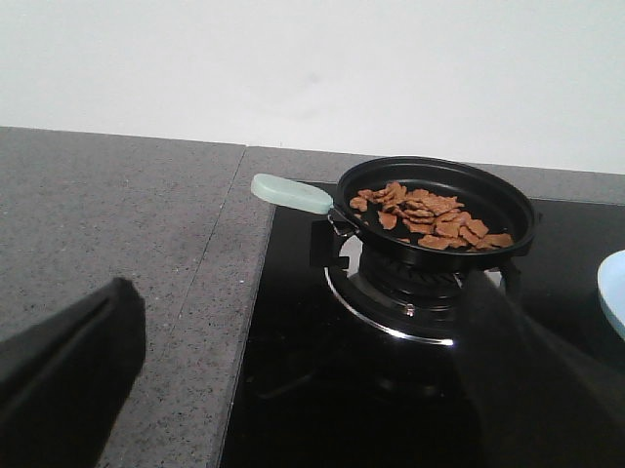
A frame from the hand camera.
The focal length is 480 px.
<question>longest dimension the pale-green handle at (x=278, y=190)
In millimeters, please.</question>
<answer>My estimate is 63 millimeters.</answer>
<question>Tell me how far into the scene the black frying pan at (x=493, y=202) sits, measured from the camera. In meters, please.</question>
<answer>It's about 0.448 meters away.</answer>
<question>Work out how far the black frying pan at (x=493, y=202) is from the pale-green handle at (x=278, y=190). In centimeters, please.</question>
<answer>About 22.0 centimeters.</answer>
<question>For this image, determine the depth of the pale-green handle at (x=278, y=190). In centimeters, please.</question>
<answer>Estimated at 34.2 centimeters.</answer>
